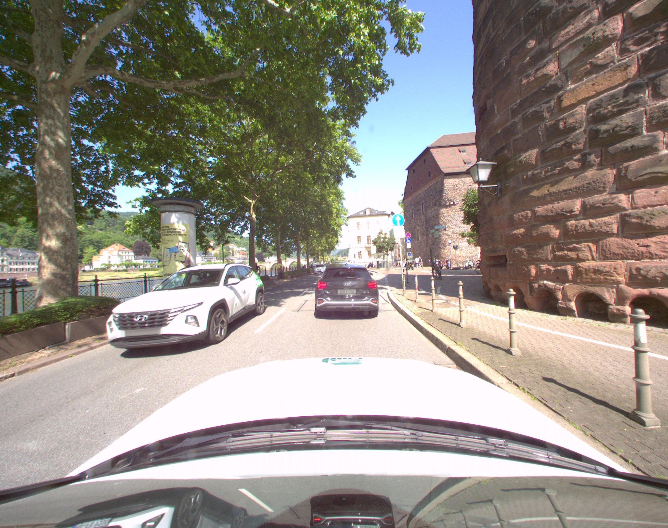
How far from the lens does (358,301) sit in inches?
251

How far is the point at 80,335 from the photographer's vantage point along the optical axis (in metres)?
5.53

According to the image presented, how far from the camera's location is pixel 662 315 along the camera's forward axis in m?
4.36

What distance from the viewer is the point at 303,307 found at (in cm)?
841

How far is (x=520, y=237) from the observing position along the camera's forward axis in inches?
235

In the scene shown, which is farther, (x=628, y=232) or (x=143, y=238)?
(x=143, y=238)

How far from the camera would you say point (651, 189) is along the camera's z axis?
414cm

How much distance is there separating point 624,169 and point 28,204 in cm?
1886

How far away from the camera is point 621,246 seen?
4.40 metres

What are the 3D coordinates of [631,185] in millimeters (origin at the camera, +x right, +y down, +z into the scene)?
(5062, -1310, 4316)

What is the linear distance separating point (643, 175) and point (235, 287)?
818 cm

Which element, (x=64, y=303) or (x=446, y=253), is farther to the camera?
(x=446, y=253)

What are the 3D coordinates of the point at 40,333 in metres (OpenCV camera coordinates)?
(-5.77, 1.36, 4.84)

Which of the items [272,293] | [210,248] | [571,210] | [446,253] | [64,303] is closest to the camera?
[571,210]

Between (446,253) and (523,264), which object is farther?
(446,253)

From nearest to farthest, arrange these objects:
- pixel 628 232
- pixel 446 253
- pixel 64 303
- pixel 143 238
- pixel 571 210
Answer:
pixel 628 232 < pixel 571 210 < pixel 64 303 < pixel 143 238 < pixel 446 253

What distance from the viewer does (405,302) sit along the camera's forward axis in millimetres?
7901

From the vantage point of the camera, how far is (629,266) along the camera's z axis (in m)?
4.34

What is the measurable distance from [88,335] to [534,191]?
10583 mm

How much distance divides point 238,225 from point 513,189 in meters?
25.1

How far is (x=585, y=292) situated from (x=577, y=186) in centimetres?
213

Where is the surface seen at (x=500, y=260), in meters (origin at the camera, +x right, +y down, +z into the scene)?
(4.73, -0.06, 7.32)

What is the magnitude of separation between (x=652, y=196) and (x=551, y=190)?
54.9 inches
